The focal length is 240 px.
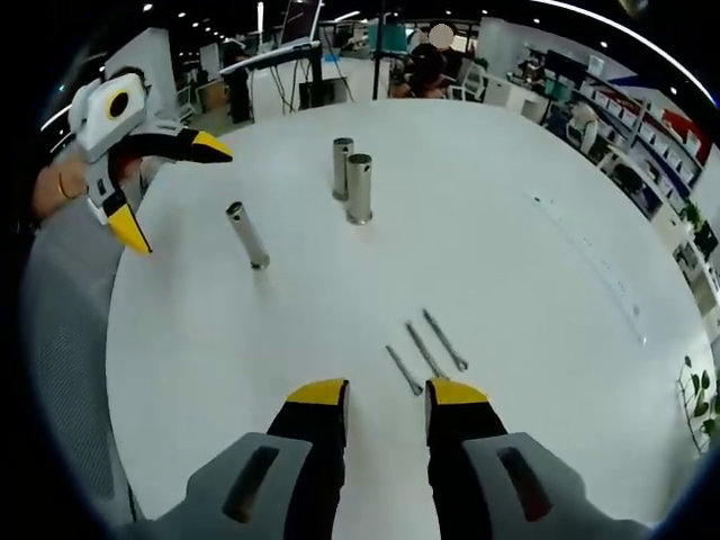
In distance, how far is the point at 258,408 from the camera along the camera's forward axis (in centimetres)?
12.3

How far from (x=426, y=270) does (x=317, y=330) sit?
0.319 feet

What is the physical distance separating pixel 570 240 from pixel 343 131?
38.8 cm

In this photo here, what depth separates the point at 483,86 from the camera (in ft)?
7.449

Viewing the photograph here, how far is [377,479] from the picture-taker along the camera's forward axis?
0.103m

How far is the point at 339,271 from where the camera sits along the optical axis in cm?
18.7

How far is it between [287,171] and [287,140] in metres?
0.116

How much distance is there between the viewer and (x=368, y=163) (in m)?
0.170

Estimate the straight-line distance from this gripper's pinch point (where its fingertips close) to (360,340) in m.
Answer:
0.038

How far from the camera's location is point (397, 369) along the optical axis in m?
0.145

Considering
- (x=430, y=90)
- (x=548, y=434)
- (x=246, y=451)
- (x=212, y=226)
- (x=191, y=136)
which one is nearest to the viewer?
(x=246, y=451)

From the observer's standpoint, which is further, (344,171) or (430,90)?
(430,90)

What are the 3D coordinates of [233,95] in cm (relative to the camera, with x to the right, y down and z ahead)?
(-199.1, -252.5, 218.4)

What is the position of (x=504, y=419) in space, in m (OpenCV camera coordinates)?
(0.088, 0.099, 0.123)

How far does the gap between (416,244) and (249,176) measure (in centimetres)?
24.2

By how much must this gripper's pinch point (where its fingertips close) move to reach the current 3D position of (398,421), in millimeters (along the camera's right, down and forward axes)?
(11, 28, 1)

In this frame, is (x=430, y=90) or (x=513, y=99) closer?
(x=430, y=90)

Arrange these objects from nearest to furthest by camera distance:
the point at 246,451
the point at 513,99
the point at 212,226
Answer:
the point at 246,451 → the point at 212,226 → the point at 513,99

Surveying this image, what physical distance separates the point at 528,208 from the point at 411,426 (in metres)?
0.284

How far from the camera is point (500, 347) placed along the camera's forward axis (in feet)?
0.506

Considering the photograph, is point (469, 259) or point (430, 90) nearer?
point (469, 259)

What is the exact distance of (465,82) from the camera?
1.645 metres

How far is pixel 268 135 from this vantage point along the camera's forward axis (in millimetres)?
354

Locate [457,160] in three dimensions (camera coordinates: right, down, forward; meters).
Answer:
(0.121, -0.169, 0.309)

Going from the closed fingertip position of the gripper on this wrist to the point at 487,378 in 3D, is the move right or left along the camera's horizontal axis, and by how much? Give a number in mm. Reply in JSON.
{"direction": "right", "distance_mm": 74}

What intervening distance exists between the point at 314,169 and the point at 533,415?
0.341 m

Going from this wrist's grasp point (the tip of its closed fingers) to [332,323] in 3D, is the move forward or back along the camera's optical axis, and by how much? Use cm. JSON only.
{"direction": "forward", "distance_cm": 3.7}
